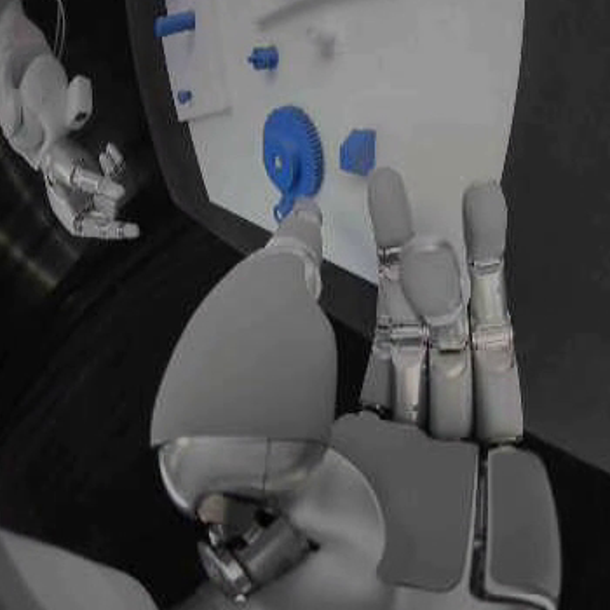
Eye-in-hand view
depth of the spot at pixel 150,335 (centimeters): 83
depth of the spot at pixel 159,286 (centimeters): 102
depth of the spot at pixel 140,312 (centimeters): 93
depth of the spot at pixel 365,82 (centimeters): 11
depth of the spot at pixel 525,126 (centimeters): 6
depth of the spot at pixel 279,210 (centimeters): 19
